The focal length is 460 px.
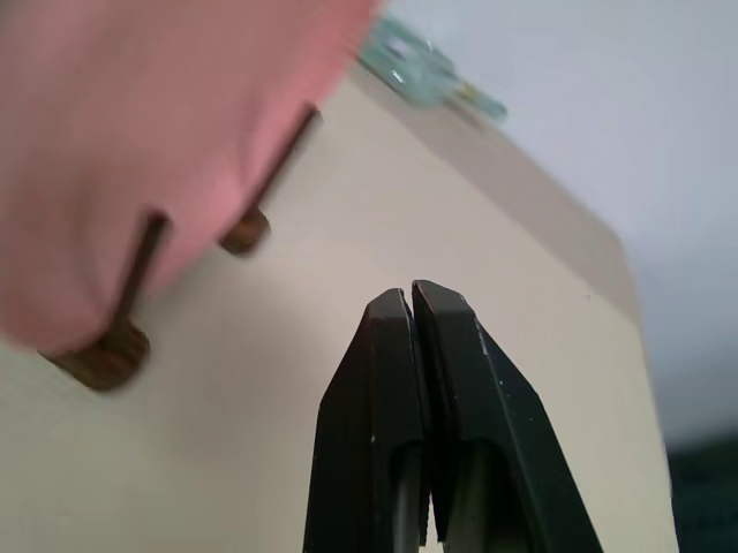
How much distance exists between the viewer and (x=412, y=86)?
0.527m

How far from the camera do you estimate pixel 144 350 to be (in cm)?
19.2

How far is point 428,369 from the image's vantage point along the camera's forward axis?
2.79 inches

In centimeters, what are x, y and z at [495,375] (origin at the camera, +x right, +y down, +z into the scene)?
(1.9, 1.4, 6.6)

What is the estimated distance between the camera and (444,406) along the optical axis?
6.3cm

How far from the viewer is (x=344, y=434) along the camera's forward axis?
0.201 feet

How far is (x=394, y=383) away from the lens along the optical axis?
0.065 m

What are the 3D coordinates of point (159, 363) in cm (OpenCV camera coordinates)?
(-8.8, 3.8, 19.8)

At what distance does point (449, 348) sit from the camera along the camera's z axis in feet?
0.225

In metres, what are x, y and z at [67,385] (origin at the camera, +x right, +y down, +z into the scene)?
(-0.115, 0.043, 0.175)

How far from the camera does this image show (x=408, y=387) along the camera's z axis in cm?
6.4

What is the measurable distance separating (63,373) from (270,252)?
12.3 centimetres

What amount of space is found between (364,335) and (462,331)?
0.016 metres

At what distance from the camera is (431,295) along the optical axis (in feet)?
0.269

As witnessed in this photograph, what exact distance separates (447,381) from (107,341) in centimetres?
15.8

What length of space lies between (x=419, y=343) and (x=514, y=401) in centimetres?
2.0
